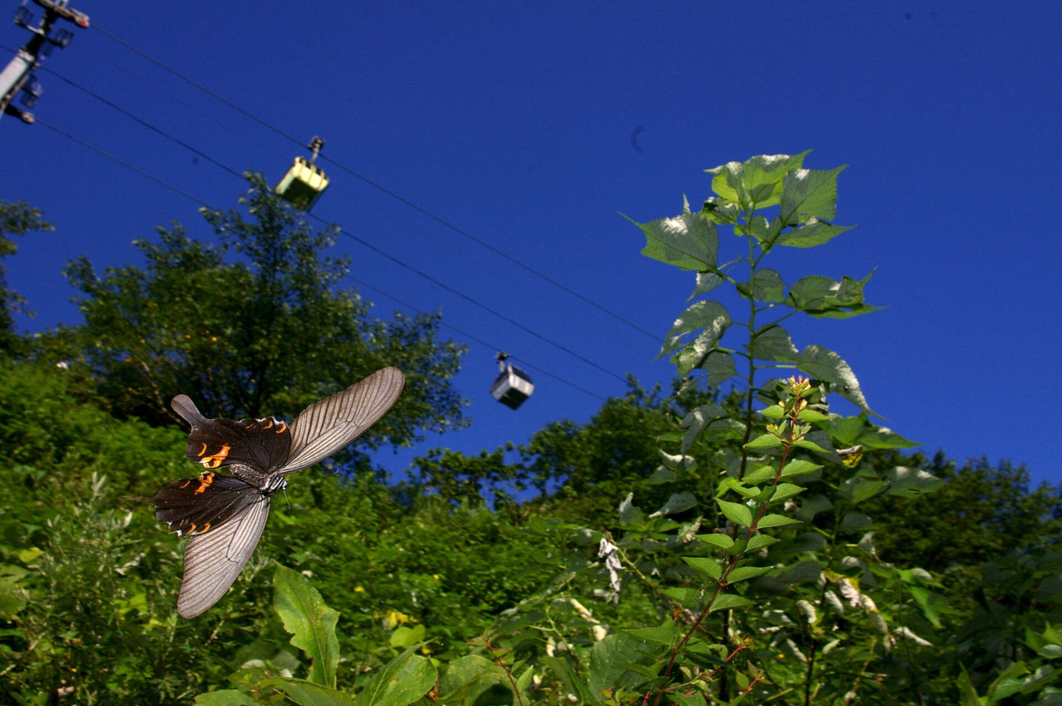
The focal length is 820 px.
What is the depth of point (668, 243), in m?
0.697
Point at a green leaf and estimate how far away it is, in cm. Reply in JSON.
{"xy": [307, 622], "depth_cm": 53.3}
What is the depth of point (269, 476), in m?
0.551
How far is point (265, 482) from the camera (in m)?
0.548
